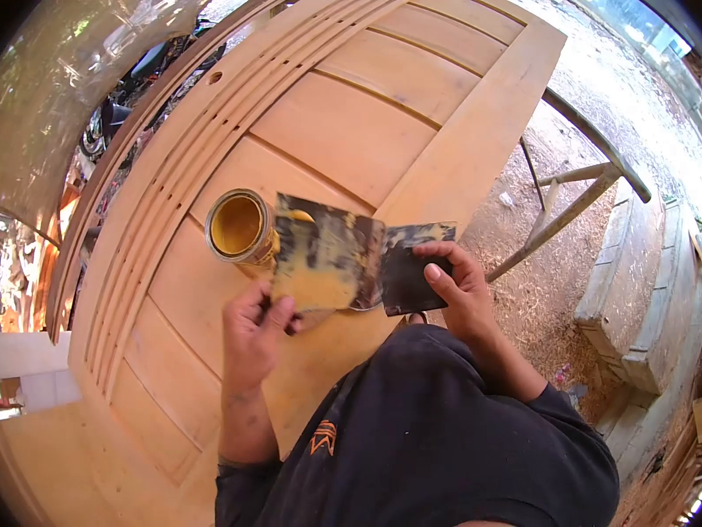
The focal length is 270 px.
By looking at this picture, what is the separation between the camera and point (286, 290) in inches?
9.82

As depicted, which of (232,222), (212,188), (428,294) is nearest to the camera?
(428,294)

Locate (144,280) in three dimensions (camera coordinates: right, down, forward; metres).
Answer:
(-0.485, 0.035, 0.496)

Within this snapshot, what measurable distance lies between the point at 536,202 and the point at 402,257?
59.02 inches

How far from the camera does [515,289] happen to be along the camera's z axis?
4.087 ft

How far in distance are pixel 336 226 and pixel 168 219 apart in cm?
48.2

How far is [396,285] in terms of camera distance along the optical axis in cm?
29.1

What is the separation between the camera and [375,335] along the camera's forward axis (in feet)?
1.382

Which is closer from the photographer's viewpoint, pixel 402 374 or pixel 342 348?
pixel 402 374

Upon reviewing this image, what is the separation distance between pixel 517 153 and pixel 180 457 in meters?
2.064

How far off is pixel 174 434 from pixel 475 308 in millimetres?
679

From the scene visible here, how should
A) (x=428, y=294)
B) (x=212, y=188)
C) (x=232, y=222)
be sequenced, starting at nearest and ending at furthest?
(x=428, y=294)
(x=232, y=222)
(x=212, y=188)

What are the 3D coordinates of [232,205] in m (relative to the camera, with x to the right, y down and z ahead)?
(-0.193, -0.096, 0.405)

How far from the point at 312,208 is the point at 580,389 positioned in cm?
193.0

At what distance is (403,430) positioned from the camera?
0.716 feet

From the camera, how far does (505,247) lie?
127.4cm

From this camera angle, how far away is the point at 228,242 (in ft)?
1.328

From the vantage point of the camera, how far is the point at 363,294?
262mm

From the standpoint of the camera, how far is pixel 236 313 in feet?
0.760

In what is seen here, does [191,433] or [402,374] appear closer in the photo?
[402,374]

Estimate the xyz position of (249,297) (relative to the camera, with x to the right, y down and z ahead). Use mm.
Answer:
(-95, 31, 241)

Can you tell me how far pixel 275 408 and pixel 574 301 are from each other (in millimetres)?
1647
